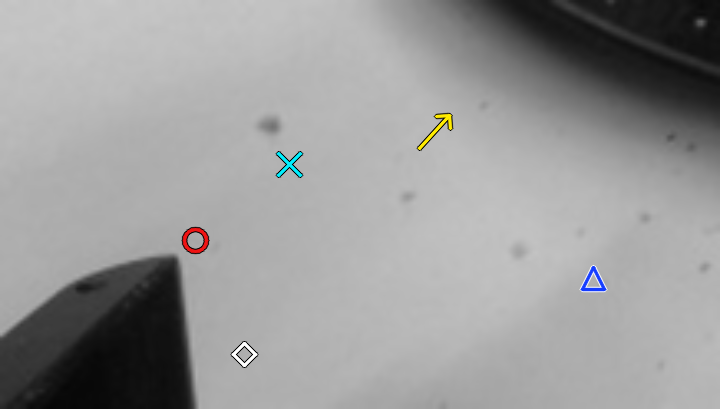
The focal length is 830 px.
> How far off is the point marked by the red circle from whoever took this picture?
approx. 156 mm
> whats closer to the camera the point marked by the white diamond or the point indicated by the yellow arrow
the point marked by the white diamond
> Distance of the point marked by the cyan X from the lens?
approx. 165 mm
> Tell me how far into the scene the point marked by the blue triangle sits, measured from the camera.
approx. 150 mm
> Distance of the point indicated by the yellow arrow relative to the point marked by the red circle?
approx. 57 mm
